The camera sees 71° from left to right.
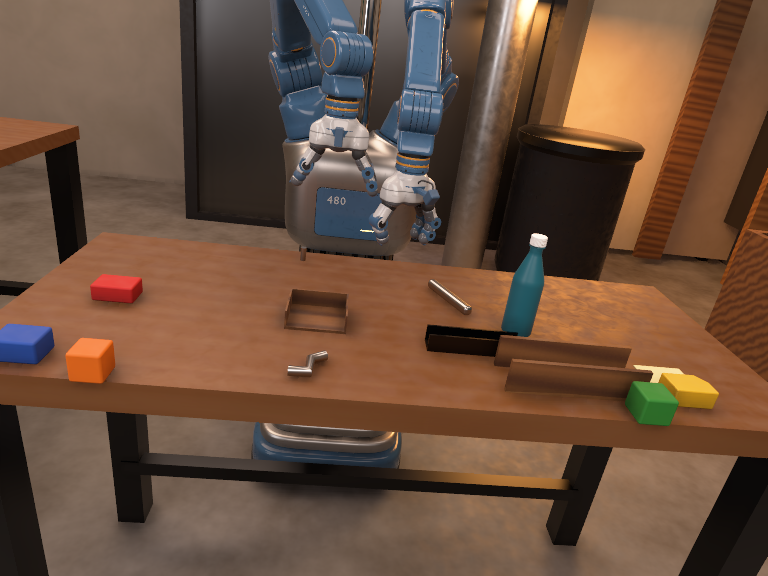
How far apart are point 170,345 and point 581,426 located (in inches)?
24.82

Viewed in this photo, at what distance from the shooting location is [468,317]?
104.5 centimetres

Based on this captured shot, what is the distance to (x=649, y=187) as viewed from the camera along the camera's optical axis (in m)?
3.998

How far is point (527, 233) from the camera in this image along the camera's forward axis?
3256mm

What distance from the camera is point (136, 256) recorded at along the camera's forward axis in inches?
43.82

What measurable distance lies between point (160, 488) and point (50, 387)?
3.329ft

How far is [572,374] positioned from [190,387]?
556mm

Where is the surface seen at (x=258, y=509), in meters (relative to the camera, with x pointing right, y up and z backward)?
(-0.367, -0.648, -1.583)

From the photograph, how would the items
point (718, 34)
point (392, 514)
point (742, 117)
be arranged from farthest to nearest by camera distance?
point (742, 117) → point (718, 34) → point (392, 514)

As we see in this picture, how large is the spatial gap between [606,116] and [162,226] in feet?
10.236

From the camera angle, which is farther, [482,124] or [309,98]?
[482,124]

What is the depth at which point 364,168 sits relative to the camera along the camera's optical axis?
3.223 feet

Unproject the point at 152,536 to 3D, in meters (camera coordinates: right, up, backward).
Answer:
(-0.624, -0.670, -1.459)

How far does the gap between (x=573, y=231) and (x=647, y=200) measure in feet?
4.240

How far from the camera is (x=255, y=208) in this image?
3.818 metres

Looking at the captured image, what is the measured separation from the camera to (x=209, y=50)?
11.099 feet

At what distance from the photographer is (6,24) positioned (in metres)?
3.970

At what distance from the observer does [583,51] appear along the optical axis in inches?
141.26

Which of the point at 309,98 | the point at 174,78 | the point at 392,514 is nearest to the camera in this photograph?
the point at 309,98

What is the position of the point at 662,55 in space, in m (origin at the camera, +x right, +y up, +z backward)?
(1.862, 1.554, -3.619)

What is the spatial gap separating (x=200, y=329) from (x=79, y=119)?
4218 mm

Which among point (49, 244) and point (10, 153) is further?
point (49, 244)

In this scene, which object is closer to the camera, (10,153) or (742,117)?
(10,153)
